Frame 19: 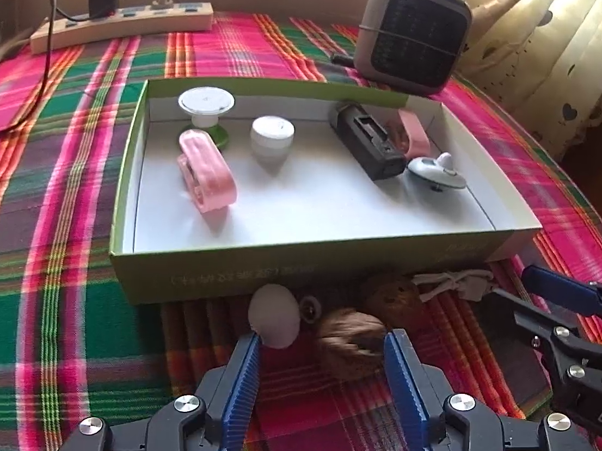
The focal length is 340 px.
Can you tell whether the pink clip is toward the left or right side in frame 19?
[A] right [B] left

[B] left

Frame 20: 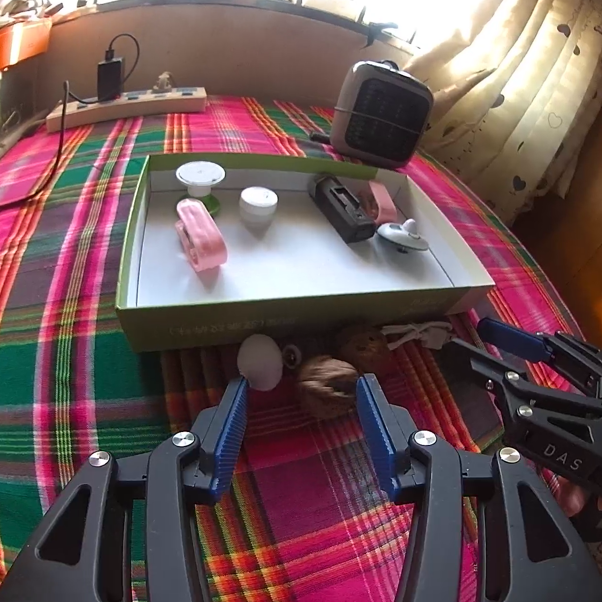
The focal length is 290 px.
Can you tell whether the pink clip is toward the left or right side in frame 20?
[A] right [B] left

[B] left

